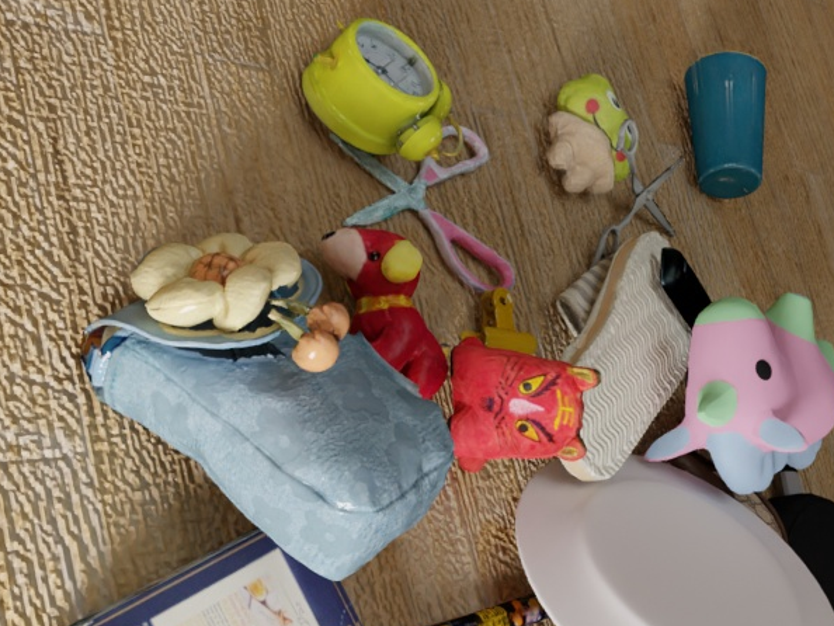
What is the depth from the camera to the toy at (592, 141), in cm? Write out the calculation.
Opposite edges: (592, 73), (592, 194)
Real span across the view ≈ 9.8 cm
Apparent span = 194 - 73 = 121 px
Focal length ≈ 1290 px
Distance from the camera = focal length × real span / apparent span = 1290 × 9.8 / 121 = 104.5 cm
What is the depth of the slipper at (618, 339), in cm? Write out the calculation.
Opposite edges: (662, 261), (562, 460)
Real span across the view ≈ 16.6 cm
Apparent span = √((662 - 562)² + (460 - 261)²) = 223 px
Distance from the camera = focal length × real span / apparent span = 1290 × 16.6 / 223 = 96.0 cm
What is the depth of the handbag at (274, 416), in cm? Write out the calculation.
Opposite edges: (133, 271), (429, 510)
Real span across the view ≈ 19.3 cm
Apparent span = √((429 - 133)² + (510 - 271)²) = 380 px
Distance from the camera = focal length × real span / apparent span = 1290 × 19.3 / 380 = 65.5 cm
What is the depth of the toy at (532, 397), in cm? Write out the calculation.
Opposite edges: (448, 381), (599, 381)
Real span across the view ≈ 9.6 cm
Apparent span = 599 - 448 = 151 px
Distance from the camera = focal length × real span / apparent span = 1290 × 9.6 / 151 = 82.0 cm
